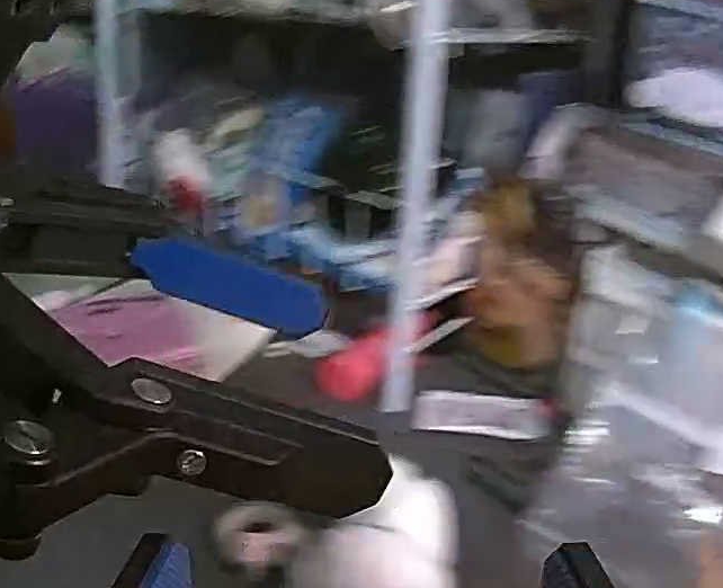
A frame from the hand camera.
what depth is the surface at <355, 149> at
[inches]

18.0in

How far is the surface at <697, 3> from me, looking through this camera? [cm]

35.7cm

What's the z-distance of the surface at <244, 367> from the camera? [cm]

51.3cm

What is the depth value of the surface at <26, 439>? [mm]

87mm

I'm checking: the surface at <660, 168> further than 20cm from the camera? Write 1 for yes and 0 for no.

1

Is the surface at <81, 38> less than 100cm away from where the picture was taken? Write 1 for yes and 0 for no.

1

